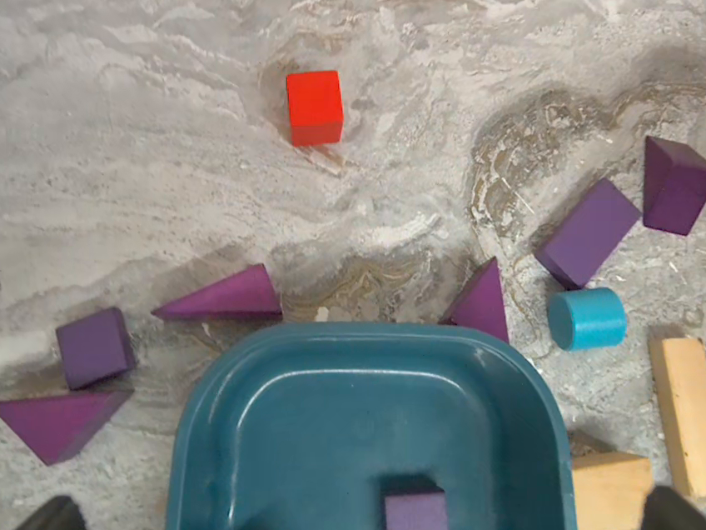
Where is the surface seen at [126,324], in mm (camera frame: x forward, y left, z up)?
(299, 117, -27)

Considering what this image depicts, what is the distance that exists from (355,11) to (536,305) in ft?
0.66

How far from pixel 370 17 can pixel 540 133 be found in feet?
0.41

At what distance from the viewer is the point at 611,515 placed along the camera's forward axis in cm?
27.7

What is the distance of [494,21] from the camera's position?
34.5 centimetres

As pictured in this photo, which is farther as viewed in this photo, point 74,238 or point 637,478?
point 74,238

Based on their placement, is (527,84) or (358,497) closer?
(358,497)

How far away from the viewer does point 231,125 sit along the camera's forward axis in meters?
0.32

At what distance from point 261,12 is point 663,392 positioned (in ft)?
1.01

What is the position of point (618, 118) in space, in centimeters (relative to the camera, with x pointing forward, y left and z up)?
(34.2, -16.8, 8.7)

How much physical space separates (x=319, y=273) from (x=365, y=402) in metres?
0.07

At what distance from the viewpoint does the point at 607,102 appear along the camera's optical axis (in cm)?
34.3

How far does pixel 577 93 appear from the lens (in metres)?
0.34

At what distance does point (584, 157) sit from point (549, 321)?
98 mm

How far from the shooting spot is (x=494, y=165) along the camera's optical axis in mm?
330

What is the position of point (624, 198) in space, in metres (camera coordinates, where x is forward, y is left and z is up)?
(0.318, -0.157, 0.037)

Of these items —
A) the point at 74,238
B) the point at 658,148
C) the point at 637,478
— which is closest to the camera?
the point at 637,478

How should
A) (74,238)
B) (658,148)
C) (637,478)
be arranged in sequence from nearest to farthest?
1. (637,478)
2. (74,238)
3. (658,148)

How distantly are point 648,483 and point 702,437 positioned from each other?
0.154 ft

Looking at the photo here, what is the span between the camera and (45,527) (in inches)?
3.53

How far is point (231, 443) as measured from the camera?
28.6 centimetres

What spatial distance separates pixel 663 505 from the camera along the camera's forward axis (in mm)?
91

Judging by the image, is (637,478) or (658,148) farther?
(658,148)
